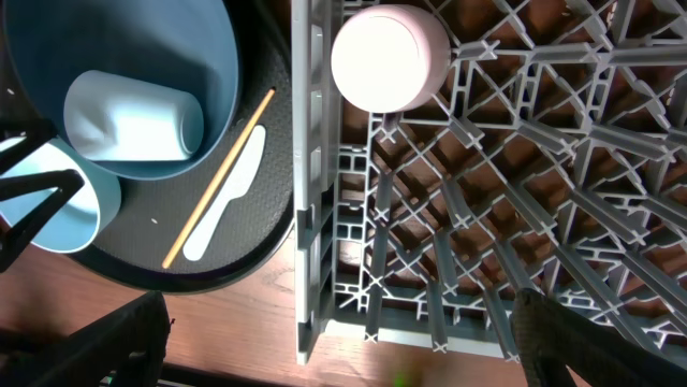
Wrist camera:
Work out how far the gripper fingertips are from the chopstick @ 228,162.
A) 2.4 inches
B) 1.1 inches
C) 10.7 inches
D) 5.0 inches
C
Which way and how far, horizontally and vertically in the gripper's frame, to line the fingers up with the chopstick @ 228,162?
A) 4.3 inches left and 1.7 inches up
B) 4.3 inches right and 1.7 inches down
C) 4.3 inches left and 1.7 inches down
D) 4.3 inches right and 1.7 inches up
C
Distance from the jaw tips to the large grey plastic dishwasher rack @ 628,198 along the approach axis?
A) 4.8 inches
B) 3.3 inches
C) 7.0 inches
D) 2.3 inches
C
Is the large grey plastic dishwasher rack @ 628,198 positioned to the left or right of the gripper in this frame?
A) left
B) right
B
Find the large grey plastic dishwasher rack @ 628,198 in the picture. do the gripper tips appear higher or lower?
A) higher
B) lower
B
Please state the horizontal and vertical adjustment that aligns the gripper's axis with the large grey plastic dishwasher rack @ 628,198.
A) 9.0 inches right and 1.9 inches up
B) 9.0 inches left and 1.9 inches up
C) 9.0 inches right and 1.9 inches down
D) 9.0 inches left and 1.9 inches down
C
